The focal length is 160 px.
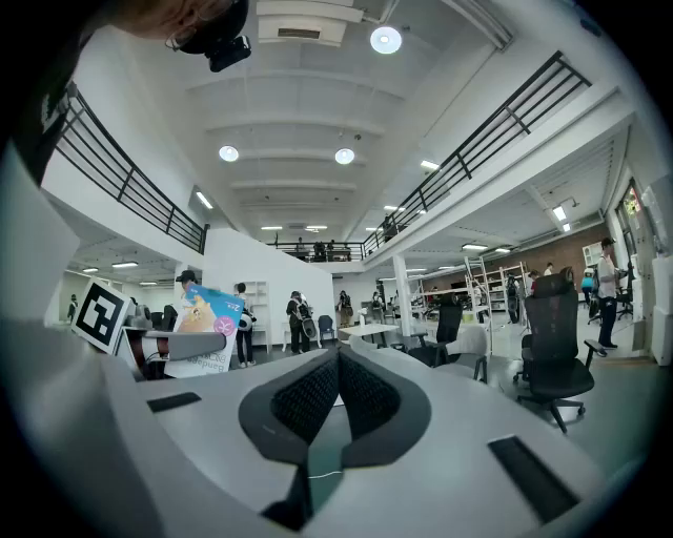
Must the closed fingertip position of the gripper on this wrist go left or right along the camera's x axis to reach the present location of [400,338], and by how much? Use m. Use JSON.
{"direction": "right", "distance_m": 1.808}

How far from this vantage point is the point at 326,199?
25.150 feet

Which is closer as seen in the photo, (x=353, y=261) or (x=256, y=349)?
(x=256, y=349)

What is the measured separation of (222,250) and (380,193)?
600.9cm

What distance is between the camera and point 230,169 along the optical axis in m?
5.14

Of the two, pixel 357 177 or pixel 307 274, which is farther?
pixel 357 177

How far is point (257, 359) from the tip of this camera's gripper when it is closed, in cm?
414.4

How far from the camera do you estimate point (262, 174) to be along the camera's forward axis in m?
5.77

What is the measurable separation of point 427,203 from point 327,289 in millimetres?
3927

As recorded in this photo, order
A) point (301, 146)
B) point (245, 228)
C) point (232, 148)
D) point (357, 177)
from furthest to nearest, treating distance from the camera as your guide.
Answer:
1. point (245, 228)
2. point (357, 177)
3. point (301, 146)
4. point (232, 148)

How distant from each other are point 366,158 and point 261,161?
4191 mm

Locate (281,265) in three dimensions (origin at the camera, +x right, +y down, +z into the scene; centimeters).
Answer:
(-172.4, -15.4, 465.5)

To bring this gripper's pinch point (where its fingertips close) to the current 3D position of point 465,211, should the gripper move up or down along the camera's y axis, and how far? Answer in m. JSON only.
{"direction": "up", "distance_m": 1.112}

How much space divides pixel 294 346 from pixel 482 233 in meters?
6.11

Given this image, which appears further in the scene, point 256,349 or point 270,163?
point 270,163

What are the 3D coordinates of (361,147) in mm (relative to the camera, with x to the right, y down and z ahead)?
(874, -4660, 5102)

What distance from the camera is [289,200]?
7.40 m

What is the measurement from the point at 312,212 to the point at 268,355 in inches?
289.43

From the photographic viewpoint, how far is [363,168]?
20.059 ft

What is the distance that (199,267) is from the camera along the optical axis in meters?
3.94

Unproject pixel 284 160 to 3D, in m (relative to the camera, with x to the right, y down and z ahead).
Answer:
(-2.102, -4.327, 5.317)

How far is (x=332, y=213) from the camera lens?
8.84 metres

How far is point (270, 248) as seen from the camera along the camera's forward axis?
183.92 inches

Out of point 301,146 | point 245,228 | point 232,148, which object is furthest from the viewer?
point 245,228

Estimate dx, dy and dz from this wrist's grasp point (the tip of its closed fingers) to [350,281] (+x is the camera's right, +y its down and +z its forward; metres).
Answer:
(0.609, 0.461, 7.438)

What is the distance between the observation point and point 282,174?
5.98 meters

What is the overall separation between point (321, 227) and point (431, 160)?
6842 millimetres
